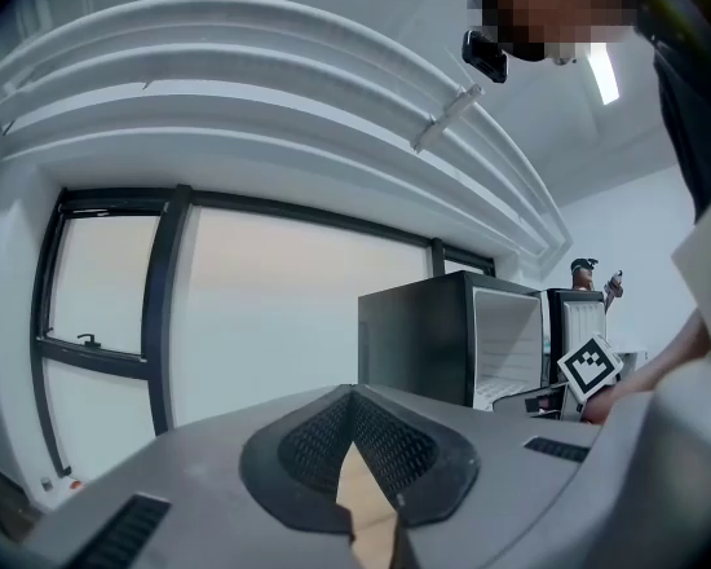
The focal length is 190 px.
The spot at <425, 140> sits 30.8in from the camera.
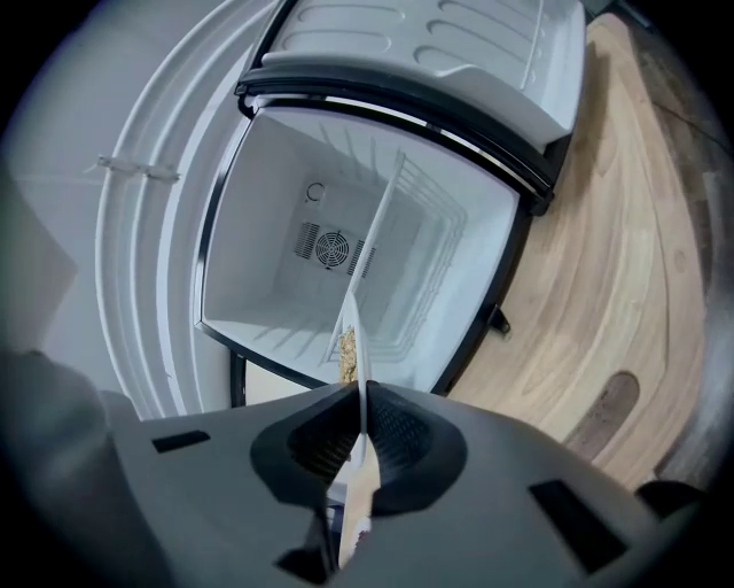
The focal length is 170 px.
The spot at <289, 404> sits 2.7in from the camera.
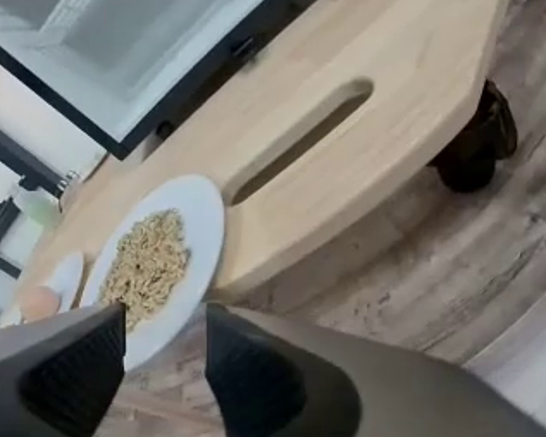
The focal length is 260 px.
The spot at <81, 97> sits 9.6in from the camera.
